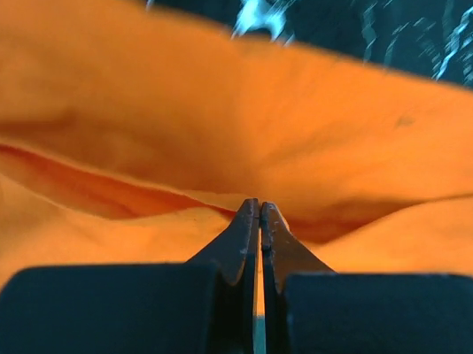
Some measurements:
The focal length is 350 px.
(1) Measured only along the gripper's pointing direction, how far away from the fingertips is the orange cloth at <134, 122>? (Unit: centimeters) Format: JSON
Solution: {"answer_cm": 7.1}
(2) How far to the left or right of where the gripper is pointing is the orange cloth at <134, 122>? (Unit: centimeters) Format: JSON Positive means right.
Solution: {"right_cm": -7.8}
